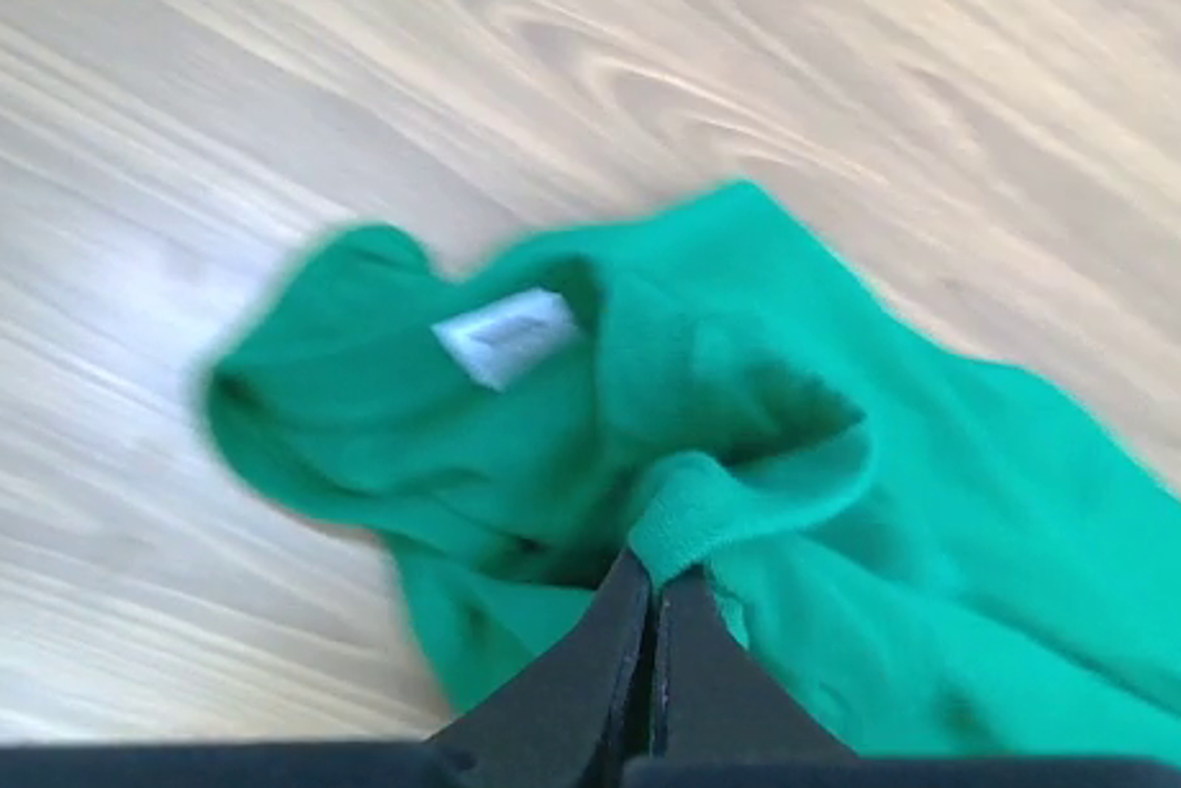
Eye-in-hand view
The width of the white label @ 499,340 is 2.4 centimetres.
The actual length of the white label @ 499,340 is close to 4.0 centimetres.
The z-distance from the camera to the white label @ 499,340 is 32.0 centimetres.
